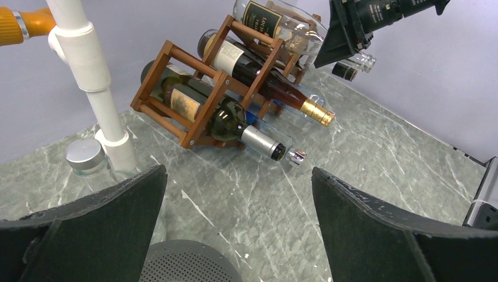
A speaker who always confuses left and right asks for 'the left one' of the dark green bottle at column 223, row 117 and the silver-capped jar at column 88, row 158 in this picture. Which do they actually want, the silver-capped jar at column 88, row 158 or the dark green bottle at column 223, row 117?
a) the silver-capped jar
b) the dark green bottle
b
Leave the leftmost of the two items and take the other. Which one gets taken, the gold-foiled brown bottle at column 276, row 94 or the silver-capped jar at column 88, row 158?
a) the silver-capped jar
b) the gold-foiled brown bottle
b
